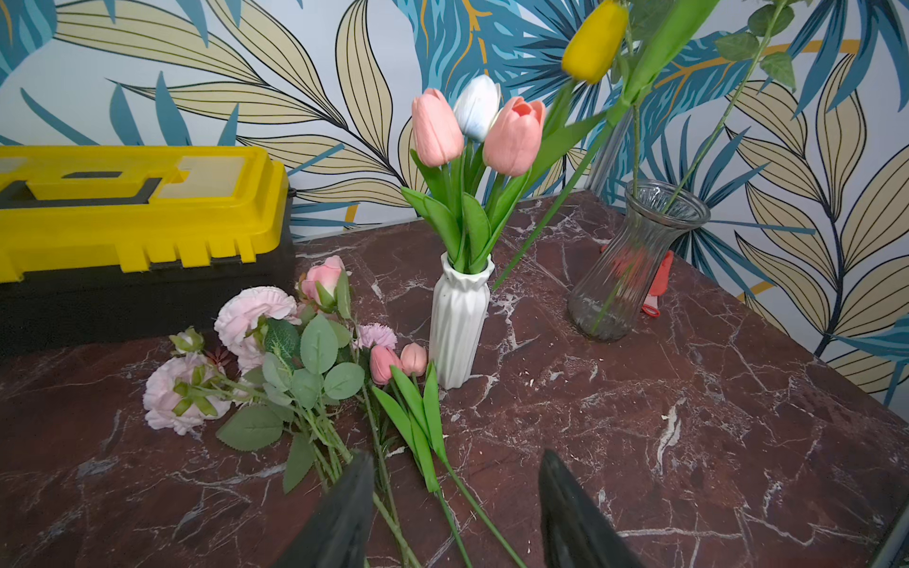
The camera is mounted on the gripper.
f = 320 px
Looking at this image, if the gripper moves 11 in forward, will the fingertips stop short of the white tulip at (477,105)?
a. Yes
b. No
b
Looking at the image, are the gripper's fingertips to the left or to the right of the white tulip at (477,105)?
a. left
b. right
a
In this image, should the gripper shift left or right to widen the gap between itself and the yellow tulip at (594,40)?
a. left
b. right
a
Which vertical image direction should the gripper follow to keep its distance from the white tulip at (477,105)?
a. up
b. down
b
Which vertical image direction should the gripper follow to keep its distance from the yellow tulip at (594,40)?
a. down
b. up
a
